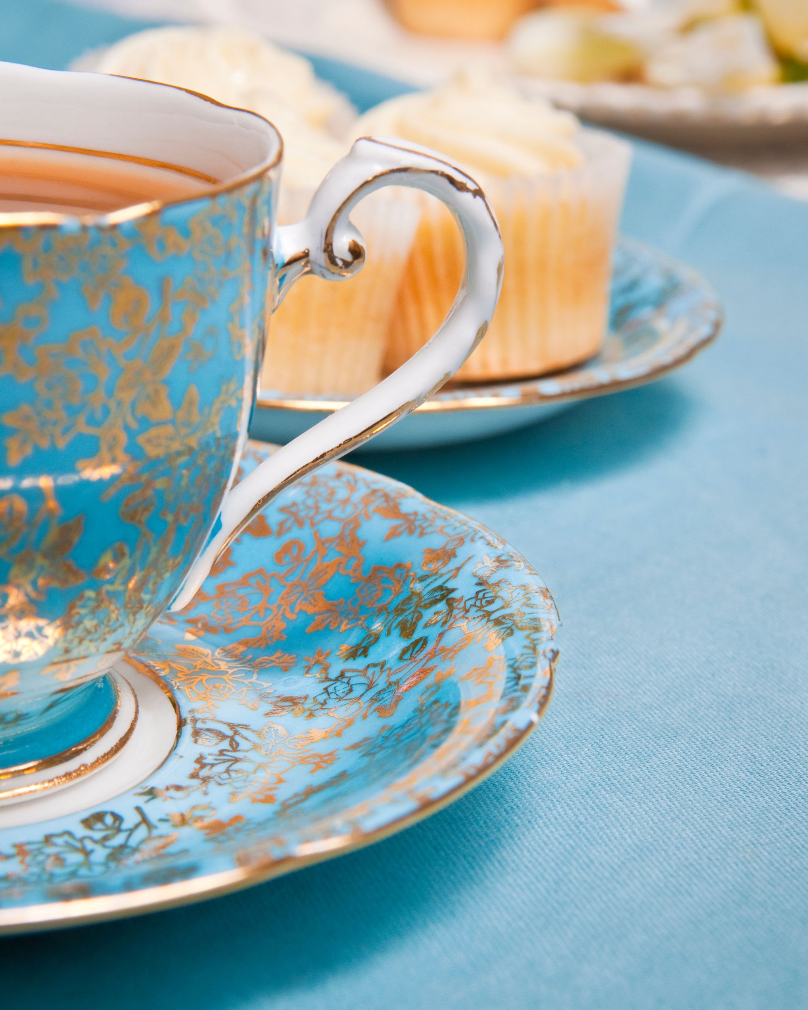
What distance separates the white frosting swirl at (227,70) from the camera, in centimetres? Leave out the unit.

40.4

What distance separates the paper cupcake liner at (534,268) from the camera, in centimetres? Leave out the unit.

33.3

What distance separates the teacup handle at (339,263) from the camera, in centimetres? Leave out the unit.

23.1

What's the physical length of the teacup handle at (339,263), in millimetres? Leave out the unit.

69

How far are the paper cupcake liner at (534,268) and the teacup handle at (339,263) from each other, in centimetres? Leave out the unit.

10.8

